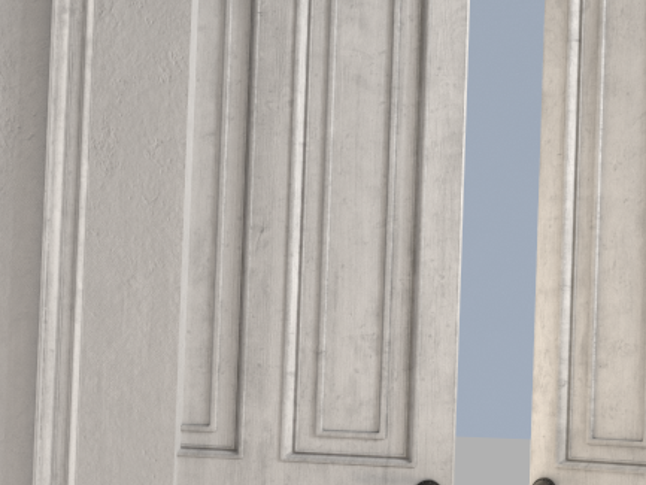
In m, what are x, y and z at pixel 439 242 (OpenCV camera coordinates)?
(0.31, 0.00, 3.47)

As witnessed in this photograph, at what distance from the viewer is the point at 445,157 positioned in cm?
349

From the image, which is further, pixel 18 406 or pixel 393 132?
pixel 18 406

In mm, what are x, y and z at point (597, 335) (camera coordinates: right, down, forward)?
(761, 255, 3625)

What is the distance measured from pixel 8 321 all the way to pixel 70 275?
0.80ft

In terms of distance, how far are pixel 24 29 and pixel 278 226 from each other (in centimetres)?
99

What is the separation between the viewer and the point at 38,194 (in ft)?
12.7

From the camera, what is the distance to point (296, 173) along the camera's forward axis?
3.63m

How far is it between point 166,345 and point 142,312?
0.12 meters

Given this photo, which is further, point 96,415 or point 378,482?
point 96,415

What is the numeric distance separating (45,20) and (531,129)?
4078 cm

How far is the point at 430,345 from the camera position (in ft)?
11.3

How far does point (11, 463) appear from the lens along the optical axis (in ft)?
12.5

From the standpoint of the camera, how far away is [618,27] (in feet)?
12.1

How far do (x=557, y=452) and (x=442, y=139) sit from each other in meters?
0.93

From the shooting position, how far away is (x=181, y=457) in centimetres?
365

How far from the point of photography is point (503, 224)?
44798mm

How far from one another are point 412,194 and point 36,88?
3.85 feet

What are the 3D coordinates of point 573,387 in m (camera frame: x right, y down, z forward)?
(0.70, 0.40, 3.66)

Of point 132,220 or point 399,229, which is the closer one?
point 399,229

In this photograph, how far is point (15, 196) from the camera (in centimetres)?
391
